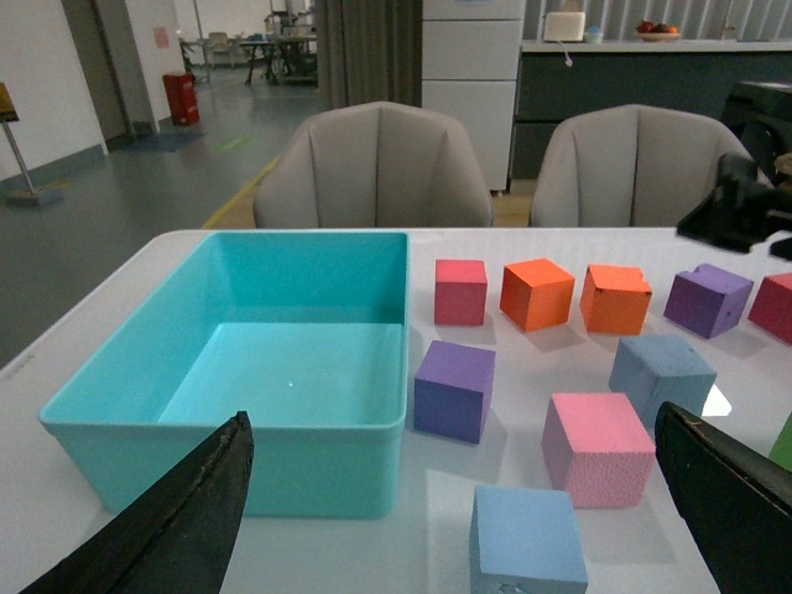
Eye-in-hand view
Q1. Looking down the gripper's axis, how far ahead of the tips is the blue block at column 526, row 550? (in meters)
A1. 0.092 m

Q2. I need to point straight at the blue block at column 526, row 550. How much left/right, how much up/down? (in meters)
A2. 0.065 m to the right, 0.188 m down

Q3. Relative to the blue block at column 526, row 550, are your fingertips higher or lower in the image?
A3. higher

